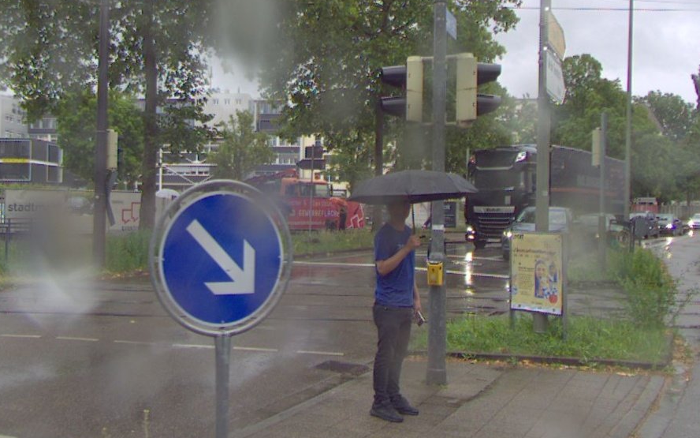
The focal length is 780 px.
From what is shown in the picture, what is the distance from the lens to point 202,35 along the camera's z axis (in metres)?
24.9

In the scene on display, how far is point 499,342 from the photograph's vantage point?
8852 millimetres

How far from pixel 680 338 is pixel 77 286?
355 inches

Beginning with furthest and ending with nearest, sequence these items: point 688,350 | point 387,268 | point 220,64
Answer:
1. point 220,64
2. point 688,350
3. point 387,268

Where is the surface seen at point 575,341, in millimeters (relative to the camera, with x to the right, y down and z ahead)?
(2352, 1243, 8842)

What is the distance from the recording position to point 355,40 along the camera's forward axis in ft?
93.0

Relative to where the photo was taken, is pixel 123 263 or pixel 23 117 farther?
pixel 23 117

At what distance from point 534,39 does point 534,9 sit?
312 millimetres

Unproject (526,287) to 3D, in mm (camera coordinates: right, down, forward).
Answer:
(1936, 732, 9243)

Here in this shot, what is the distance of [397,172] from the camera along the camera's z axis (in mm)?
49994

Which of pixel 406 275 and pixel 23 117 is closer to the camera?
pixel 406 275

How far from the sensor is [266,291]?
360 cm

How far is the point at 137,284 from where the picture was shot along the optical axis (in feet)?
11.0

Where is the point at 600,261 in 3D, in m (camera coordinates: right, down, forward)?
(5.56, 0.90, 18.83)

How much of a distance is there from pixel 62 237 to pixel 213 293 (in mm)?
715

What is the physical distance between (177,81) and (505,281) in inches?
605

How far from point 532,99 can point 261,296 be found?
627 centimetres

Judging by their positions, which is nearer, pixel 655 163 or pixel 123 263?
pixel 123 263

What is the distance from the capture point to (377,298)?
5.89 metres

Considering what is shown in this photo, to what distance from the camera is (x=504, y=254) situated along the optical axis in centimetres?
934

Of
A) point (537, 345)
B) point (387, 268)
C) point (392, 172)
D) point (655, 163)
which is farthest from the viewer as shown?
point (655, 163)

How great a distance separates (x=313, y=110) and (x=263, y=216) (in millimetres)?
31070

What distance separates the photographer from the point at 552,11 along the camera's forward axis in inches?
344
